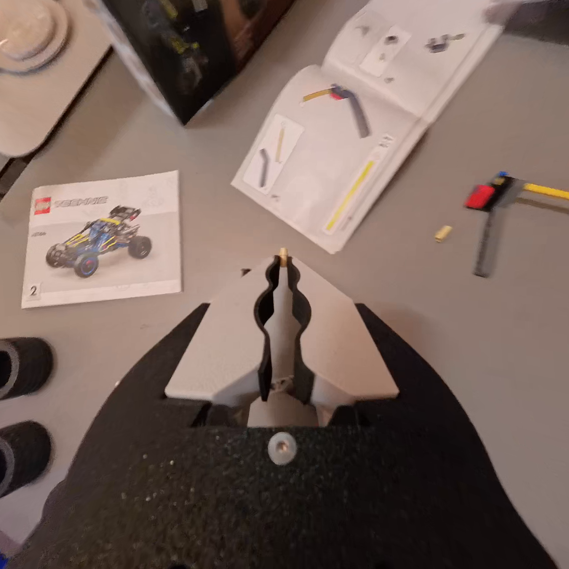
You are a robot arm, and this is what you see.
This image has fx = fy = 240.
distance from the partial assembly near 497,194 to pixel 52,189 is roughly thirty-five centimetres
Measured from the camera, the partial assembly near 497,194 is sixteen centimetres away.
Of the two, the open booklet near 339,153 and the closed booklet near 105,237, the farther is the closed booklet.
Pixel 52,189 appears at a camera distance of twenty-one centimetres.
